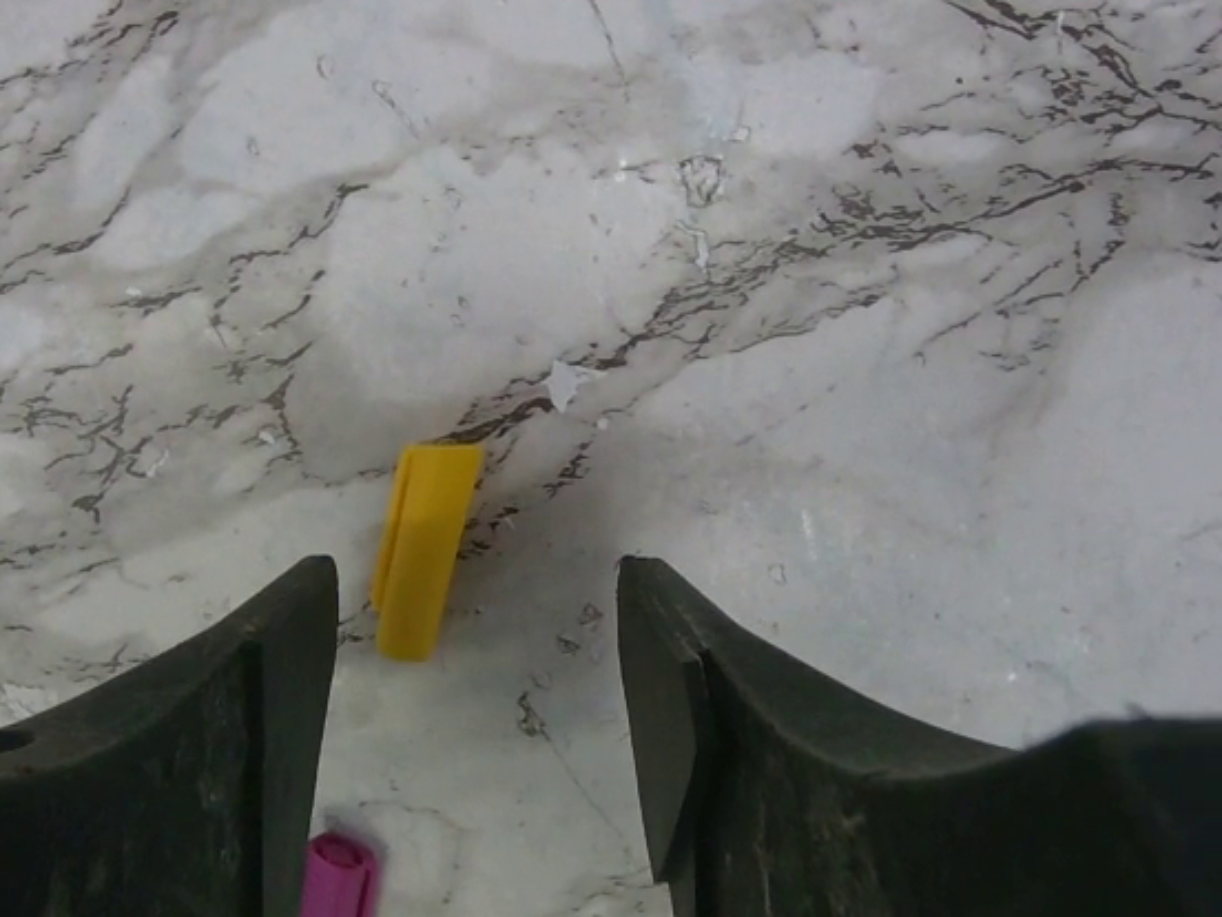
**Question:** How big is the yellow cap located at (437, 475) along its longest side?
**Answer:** That's around 4.1 centimetres.

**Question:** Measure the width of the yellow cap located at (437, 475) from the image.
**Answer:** Approximately 1.4 centimetres.

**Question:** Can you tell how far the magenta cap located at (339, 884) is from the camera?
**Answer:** That's 16.7 centimetres.

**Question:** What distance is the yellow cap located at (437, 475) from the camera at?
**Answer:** The yellow cap located at (437, 475) sits about 15.4 centimetres away.

